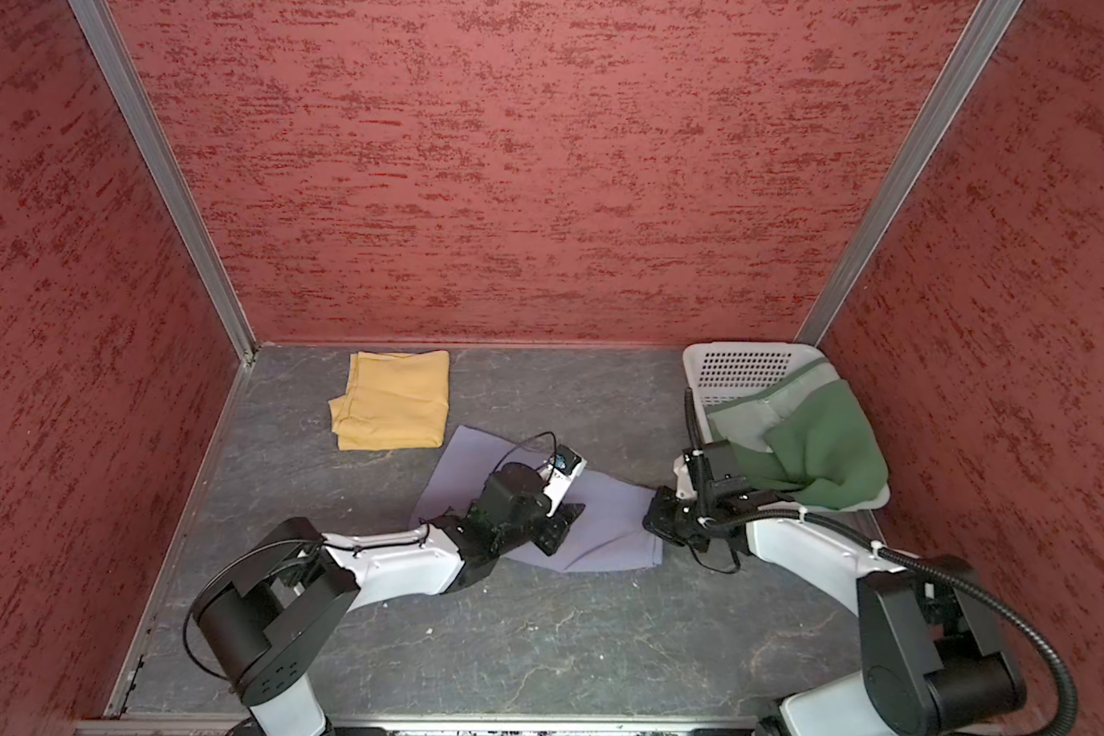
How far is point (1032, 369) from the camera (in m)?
0.745
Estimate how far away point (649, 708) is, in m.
0.802
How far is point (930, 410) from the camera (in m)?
0.924
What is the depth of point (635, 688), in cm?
81.8
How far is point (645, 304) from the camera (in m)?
1.196
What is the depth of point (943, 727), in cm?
43.8
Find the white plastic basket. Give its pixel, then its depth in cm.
(714, 372), 114.4 cm
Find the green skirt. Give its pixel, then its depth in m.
(808, 429), 1.002 m
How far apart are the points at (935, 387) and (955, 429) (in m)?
0.072
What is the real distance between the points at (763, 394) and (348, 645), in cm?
88.9
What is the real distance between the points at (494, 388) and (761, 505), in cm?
62.3
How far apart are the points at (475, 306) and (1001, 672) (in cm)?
96.1
